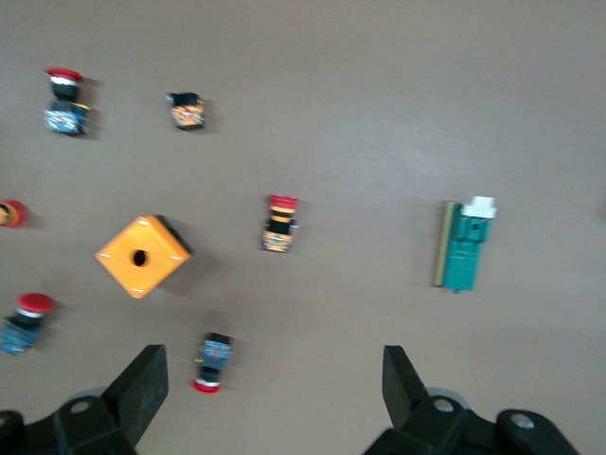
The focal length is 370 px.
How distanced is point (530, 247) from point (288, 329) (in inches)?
14.64

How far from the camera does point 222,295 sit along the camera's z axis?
52.0 cm

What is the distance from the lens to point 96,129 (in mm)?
488

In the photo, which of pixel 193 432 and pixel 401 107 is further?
pixel 193 432

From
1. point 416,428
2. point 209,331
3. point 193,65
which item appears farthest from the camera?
point 209,331

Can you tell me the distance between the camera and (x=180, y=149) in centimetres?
49.6

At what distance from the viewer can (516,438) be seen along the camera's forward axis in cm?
8.7

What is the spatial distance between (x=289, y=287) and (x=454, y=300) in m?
0.243

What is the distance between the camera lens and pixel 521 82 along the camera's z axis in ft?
1.657

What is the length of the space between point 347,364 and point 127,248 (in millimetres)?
342

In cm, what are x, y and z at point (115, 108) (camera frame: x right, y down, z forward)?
(-25.4, -16.4, 48.6)

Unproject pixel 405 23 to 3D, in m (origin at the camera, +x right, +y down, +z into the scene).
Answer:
(0.134, -0.280, 0.490)

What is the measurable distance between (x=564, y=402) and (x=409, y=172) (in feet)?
1.412

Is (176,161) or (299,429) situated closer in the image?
(176,161)

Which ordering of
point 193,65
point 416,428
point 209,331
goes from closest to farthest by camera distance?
point 416,428, point 193,65, point 209,331

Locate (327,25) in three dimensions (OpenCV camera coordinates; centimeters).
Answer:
(2.8, -27.5, 48.6)

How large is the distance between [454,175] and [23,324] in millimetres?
623

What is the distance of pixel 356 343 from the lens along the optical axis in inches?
21.09

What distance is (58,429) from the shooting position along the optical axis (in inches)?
3.46

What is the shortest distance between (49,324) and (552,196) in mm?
741

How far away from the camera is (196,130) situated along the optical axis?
494 mm

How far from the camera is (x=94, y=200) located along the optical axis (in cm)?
49.9
